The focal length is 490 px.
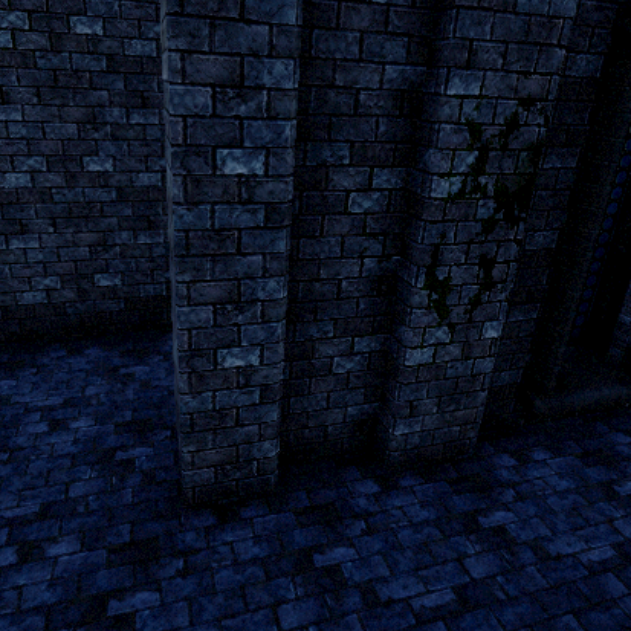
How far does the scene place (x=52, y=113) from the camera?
17.5 ft

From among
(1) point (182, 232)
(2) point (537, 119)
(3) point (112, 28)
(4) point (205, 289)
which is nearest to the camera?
(1) point (182, 232)

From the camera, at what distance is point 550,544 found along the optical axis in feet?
14.3

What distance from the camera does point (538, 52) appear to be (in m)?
3.48

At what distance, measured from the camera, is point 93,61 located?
17.2 ft

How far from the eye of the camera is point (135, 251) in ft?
20.9

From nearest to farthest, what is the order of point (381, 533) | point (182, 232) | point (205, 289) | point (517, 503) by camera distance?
point (182, 232) < point (205, 289) < point (381, 533) < point (517, 503)

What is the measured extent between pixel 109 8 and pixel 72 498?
509cm

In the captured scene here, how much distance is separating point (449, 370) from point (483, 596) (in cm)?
170

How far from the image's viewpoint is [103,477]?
4.50 meters

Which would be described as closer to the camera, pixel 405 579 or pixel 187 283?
pixel 187 283

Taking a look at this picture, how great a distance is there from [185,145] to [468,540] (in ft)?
12.5

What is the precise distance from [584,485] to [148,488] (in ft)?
13.3

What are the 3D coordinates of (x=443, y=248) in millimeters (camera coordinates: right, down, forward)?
(1020, -559, 3971)

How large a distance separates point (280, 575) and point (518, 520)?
6.99 feet

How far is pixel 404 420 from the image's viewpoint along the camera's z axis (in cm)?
468

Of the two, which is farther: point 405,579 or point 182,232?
point 405,579

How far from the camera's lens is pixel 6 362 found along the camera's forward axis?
5944 mm

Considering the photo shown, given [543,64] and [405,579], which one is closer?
[543,64]

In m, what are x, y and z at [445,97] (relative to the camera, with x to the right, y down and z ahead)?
(0.92, -1.57, 3.42)

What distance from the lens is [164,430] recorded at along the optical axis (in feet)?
16.8

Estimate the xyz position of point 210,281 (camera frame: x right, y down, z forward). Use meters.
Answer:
(-0.76, -0.25, 3.43)

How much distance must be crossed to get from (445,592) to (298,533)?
1155 mm
